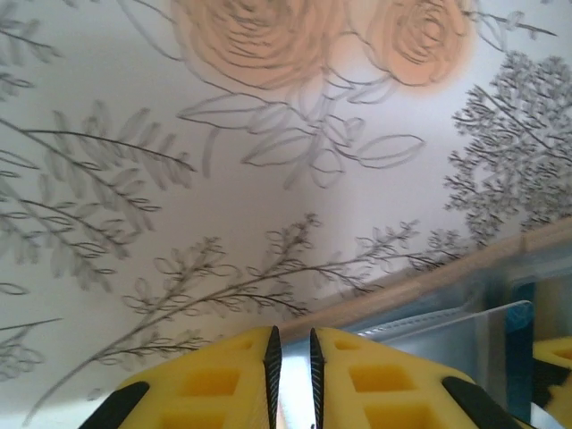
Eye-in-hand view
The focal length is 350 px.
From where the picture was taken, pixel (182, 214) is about three inches away.
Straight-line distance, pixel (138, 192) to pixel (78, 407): two inches.
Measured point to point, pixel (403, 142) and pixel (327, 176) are one inch apart.
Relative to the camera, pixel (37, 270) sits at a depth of three inches.
